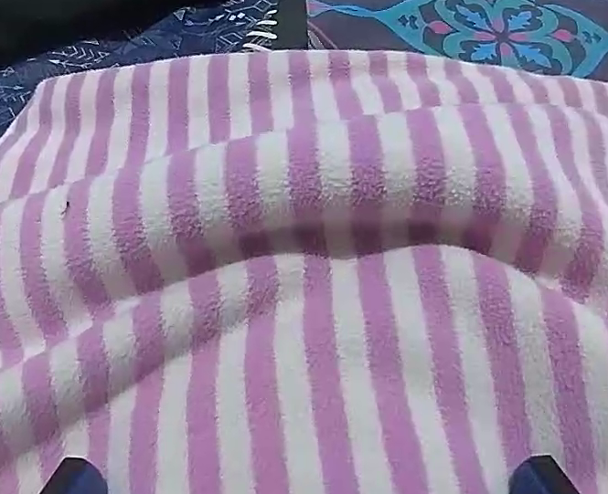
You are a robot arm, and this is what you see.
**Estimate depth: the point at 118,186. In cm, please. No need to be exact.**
14 centimeters

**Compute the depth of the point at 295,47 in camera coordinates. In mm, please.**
218 millimeters

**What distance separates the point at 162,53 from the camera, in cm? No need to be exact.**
26 centimeters

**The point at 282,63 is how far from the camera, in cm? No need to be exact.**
19 centimeters

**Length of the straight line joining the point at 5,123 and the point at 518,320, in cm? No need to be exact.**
23 centimeters

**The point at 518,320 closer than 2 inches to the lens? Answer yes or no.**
no

